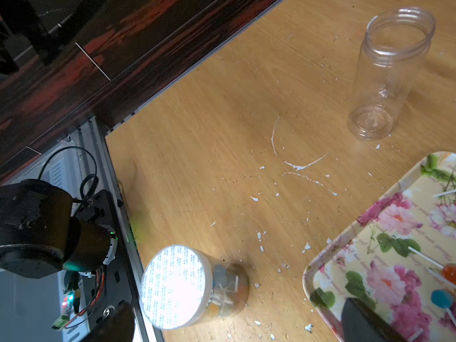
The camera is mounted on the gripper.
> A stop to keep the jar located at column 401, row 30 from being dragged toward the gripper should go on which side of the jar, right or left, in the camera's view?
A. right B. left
B. left
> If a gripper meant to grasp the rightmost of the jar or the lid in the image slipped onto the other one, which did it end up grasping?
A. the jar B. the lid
B. the lid
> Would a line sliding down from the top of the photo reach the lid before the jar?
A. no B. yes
A. no
